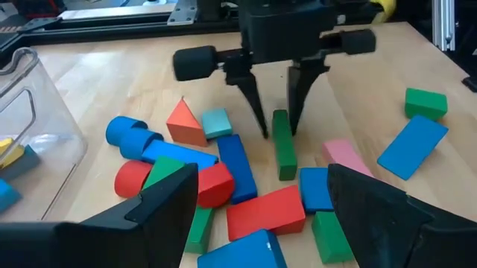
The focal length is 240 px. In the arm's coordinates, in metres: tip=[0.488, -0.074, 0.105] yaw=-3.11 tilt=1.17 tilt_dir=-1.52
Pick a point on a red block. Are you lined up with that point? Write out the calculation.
Red block: at (272, 212)
Where the gripper would land if it went straight down: (261, 250)
Gap right in the picture: about 0.010 m
Gap up in the picture: about 0.030 m
Picture right, in the arm's axes = (cos(yaw), sin(yaw)) = (cos(-3.11), sin(-3.11)) = (-1.000, -0.032)
Picture up, in the arm's axes = (-sin(yaw), cos(yaw)) = (0.032, -1.000)
Move = gap right * picture right + gap up * picture up = 0.010 * (-1.000, -0.032) + 0.030 * (0.032, -1.000) = (-0.009, -0.030) m
New position = tip + move = (0.488, -0.074) + (-0.009, -0.030) = (0.479, -0.104) m
Length of the move = sqrt((-0.009)^2 + (-0.030)^2) = 0.031 m
Lined up (within 0.02 m)? 0.031 >= 0.02, so no
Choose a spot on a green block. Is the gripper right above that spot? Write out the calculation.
Green block: at (285, 155)
Where the gripper would land if it went straight down: (261, 250)
Gap right in the picture: about 0.028 m
Gap up in the picture: about 0.085 m
Picture right, in the arm's axes = (cos(yaw), sin(yaw)) = (cos(-3.11), sin(-3.11)) = (-1.000, -0.032)
Picture up, in the arm's axes = (-sin(yaw), cos(yaw)) = (0.032, -1.000)
Move = gap right * picture right + gap up * picture up = 0.028 * (-1.000, -0.032) + 0.085 * (0.032, -1.000) = (-0.025, -0.086) m
New position = tip + move = (0.488, -0.074) + (-0.025, -0.086) = (0.463, -0.160) m
Length of the move = sqrt((-0.025)^2 + (-0.086)^2) = 0.090 m
Lined up (within 0.02 m)? 0.090 >= 0.02, so no
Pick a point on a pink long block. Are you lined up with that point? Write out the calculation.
Pink long block: at (340, 153)
Where the gripper would land if it went straight down: (261, 250)
Gap right in the picture: about 0.080 m
Gap up in the picture: about 0.089 m
Picture right, in the arm's axes = (cos(yaw), sin(yaw)) = (cos(-3.11), sin(-3.11)) = (-1.000, -0.032)
Picture up, in the arm's axes = (-sin(yaw), cos(yaw)) = (0.032, -1.000)
Move = gap right * picture right + gap up * picture up = 0.080 * (-1.000, -0.032) + 0.089 * (0.032, -1.000) = (-0.077, -0.092) m
New position = tip + move = (0.488, -0.074) + (-0.077, -0.092) = (0.411, -0.166) m
Length of the move = sqrt((-0.077)^2 + (-0.092)^2) = 0.120 m
Lined up (within 0.02 m)? 0.120 >= 0.02, so no
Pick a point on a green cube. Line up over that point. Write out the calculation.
Green cube: at (426, 103)
Where the gripper would land if it went straight down: (261, 250)
Gap right in the picture: about 0.187 m
Gap up in the picture: about 0.144 m
Picture right, in the arm's axes = (cos(yaw), sin(yaw)) = (cos(-3.11), sin(-3.11)) = (-1.000, -0.032)
Picture up, in the arm's axes = (-sin(yaw), cos(yaw)) = (0.032, -1.000)
Move = gap right * picture right + gap up * picture up = 0.187 * (-1.000, -0.032) + 0.144 * (0.032, -1.000) = (-0.182, -0.150) m
New position = tip + move = (0.488, -0.074) + (-0.182, -0.150) = (0.306, -0.224) m
Length of the move = sqrt((-0.182)^2 + (-0.150)^2) = 0.236 m
Lined up before moving (within 0.02 m)? 0.236 >= 0.02, so no
